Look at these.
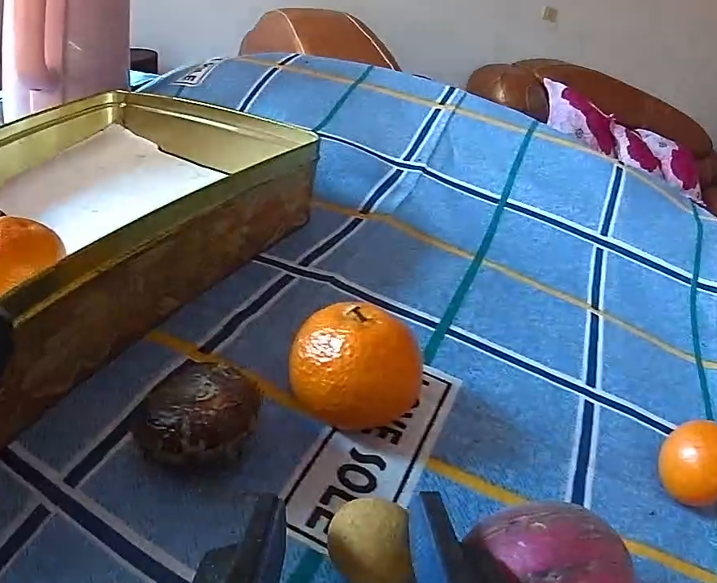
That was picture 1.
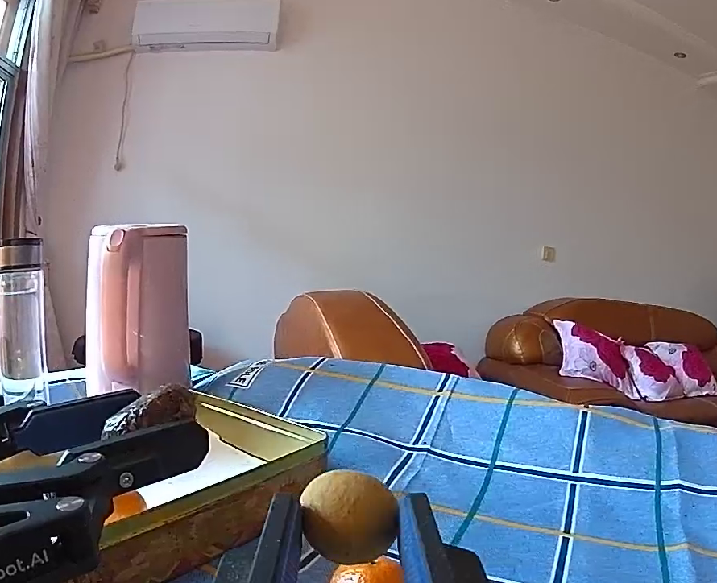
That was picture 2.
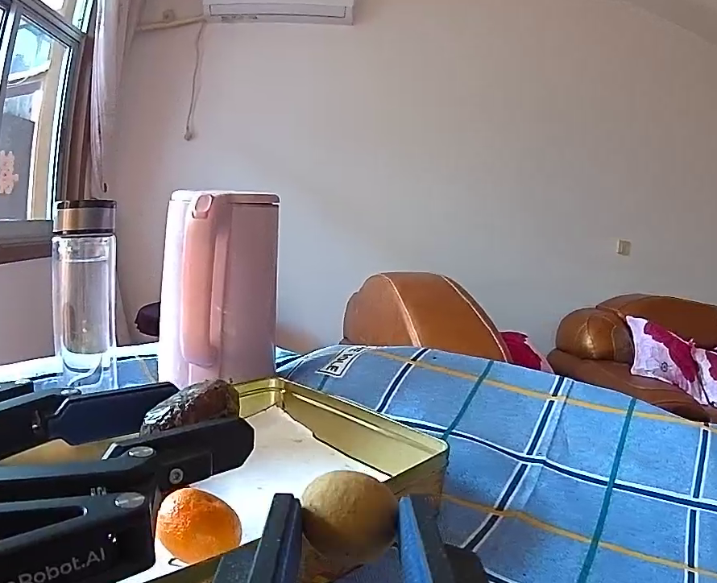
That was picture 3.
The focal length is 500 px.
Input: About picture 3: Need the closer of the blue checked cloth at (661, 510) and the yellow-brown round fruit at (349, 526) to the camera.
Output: The yellow-brown round fruit.
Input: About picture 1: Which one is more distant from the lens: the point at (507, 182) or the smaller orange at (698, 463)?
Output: The point at (507, 182).
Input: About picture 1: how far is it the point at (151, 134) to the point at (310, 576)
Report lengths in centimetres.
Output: 33.5 centimeters.
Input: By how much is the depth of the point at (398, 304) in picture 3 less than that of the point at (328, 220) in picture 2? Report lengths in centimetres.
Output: 116.3 centimeters.
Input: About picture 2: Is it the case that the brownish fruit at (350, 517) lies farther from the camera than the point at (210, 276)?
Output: No.
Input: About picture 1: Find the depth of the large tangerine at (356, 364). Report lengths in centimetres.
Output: 15.4 centimeters.
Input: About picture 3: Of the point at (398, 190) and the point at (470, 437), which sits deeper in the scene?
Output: The point at (398, 190).
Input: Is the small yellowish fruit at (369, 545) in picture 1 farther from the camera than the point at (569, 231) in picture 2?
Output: No.
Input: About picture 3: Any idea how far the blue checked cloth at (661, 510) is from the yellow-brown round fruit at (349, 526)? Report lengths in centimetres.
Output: 33.2 centimeters.
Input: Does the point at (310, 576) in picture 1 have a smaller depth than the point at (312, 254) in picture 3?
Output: Yes.
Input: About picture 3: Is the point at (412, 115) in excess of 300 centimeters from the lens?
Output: No.
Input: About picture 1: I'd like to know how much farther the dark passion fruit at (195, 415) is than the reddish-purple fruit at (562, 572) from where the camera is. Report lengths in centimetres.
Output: 4.3 centimeters.
